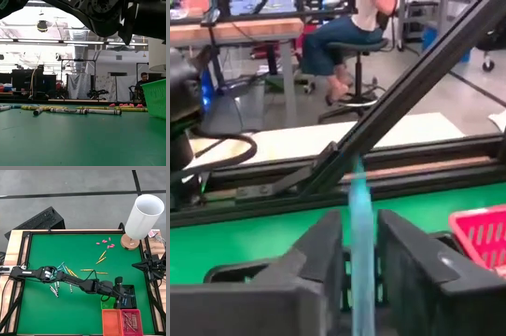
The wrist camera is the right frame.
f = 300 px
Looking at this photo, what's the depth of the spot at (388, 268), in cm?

approximately 9 centimeters

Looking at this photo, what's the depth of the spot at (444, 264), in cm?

approximately 7 centimeters

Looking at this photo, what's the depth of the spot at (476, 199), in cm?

approximately 31 centimeters

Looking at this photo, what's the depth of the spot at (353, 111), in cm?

approximately 219 centimeters

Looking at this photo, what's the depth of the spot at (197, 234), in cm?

approximately 28 centimeters

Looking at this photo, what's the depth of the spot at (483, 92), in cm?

approximately 249 centimeters

